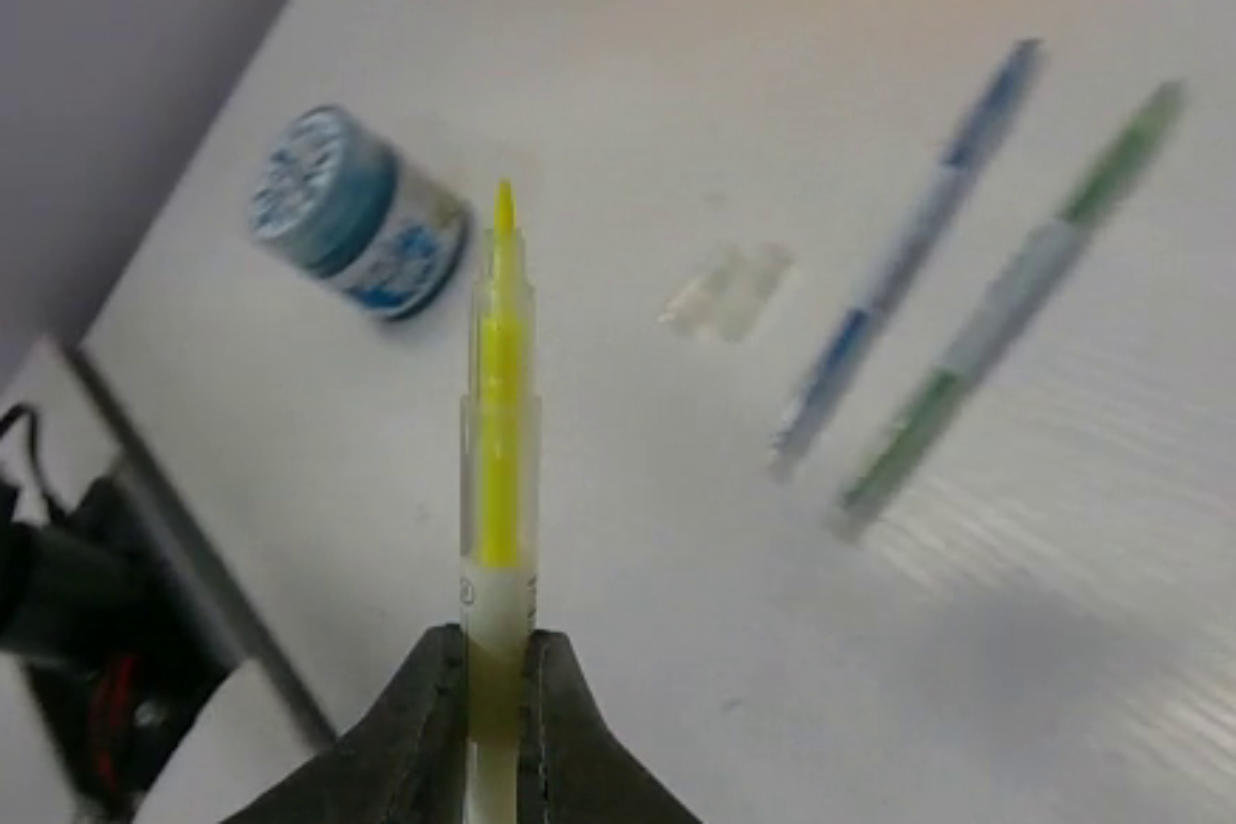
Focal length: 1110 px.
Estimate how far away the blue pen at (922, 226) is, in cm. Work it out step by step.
Physical span ≈ 14.5 cm
Endpoints: (774, 466), (1037, 42)
Span in pixels = sqrt((1037 - 774)^2 + (466 - 42)^2) = 499 px
Depth = focal length * physical span / span in pixels = 1110 * 14.5 / 499 = 32.3 cm
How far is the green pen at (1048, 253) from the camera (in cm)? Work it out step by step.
Physical span ≈ 14.6 cm
Endpoints: (836, 528), (1182, 82)
Span in pixels = sqrt((1182 - 836)^2 + (528 - 82)^2) = 564 px
Depth = focal length * physical span / span in pixels = 1110 * 14.6 / 564 = 28.7 cm
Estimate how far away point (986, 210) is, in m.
0.312
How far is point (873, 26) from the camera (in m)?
0.364
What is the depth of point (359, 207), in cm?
43.5
